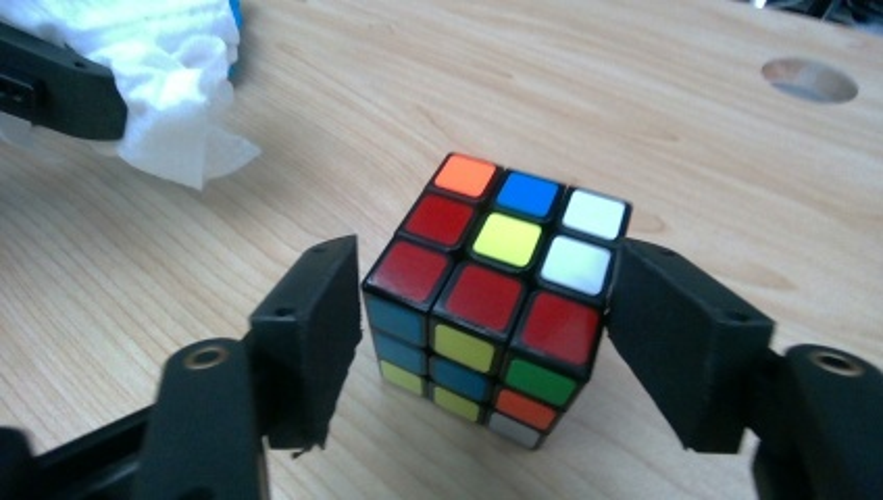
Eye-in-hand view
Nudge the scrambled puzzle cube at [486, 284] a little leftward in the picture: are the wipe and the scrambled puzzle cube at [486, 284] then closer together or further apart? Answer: Closer together.
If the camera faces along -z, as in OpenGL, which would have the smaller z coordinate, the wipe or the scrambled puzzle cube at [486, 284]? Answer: The wipe.
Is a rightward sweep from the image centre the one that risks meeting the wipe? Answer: No.
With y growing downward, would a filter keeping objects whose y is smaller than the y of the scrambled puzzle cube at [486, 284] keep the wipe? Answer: Yes.
